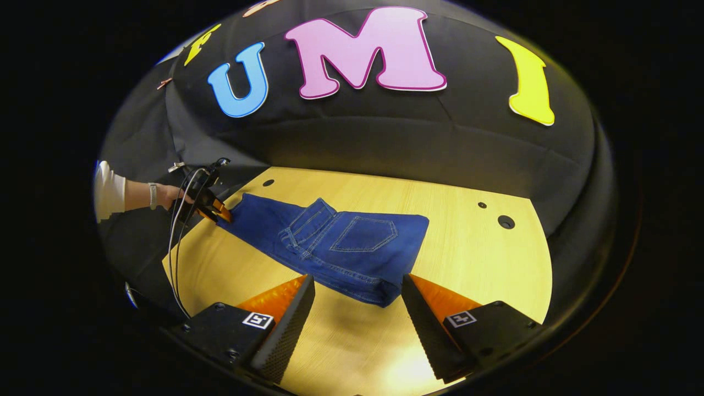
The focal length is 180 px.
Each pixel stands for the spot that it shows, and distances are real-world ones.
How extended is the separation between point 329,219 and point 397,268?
0.710ft

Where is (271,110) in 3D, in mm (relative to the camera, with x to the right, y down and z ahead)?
(-284, -363, 488)

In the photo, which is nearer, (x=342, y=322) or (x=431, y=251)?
(x=342, y=322)

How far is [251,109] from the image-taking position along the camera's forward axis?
0.495 m

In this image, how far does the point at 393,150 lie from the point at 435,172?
14.2 cm

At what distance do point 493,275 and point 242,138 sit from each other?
41.75 inches

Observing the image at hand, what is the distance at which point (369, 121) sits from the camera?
1.363 ft

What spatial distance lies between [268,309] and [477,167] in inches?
20.61

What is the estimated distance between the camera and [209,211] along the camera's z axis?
501mm

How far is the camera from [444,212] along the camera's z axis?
1.330 feet

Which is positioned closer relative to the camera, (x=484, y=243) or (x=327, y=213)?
(x=484, y=243)

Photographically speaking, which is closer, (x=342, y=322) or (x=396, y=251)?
(x=342, y=322)

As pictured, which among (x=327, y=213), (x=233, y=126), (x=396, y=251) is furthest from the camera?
(x=233, y=126)

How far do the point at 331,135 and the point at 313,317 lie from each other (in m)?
0.537

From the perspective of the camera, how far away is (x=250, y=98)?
1.498ft

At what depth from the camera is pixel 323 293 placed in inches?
11.15

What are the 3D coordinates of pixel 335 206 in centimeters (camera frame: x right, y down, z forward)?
(-5.0, 1.4, 50.3)

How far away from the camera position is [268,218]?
18.95 inches

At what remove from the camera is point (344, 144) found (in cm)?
51.9

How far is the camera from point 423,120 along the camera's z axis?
35.3cm

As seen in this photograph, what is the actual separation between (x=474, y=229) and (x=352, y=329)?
1.155 ft

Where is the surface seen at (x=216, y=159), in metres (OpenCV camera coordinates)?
(-0.865, -0.310, 0.832)

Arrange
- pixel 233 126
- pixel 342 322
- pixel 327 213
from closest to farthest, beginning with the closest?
pixel 342 322
pixel 327 213
pixel 233 126
